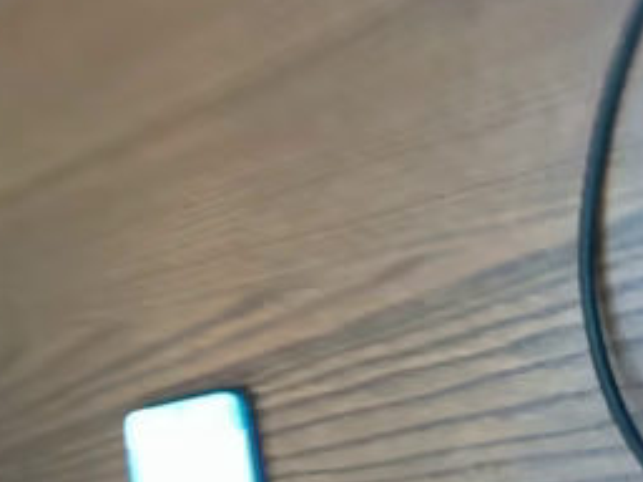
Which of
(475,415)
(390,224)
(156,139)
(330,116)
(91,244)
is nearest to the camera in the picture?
(475,415)

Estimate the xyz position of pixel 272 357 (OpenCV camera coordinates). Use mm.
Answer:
(-20, 48, 331)

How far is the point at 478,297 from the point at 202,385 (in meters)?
0.136

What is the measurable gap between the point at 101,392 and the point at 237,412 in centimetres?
10.0

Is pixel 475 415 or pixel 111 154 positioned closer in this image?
pixel 475 415

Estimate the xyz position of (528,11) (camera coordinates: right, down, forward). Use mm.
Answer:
(68, -76, 278)

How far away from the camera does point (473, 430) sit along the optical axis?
10.87 inches

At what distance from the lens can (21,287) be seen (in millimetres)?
445

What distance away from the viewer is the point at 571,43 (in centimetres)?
26.8

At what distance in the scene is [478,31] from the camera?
28.8cm

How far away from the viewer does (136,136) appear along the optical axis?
39.4 centimetres

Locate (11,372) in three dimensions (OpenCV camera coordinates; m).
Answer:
(-0.175, 0.074, 0.446)

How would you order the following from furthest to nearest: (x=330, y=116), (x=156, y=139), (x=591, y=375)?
(x=156, y=139) → (x=330, y=116) → (x=591, y=375)

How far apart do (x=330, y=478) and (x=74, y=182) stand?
214 millimetres

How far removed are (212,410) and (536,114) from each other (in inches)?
6.81

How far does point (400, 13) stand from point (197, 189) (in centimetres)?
12.0

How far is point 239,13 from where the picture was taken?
359 millimetres

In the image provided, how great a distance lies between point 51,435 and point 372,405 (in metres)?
0.204

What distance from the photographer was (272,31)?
1.136 feet

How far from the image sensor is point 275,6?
34.7 centimetres

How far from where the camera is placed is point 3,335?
45.2 centimetres

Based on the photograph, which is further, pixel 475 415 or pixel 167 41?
pixel 167 41

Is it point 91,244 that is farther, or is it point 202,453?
point 91,244
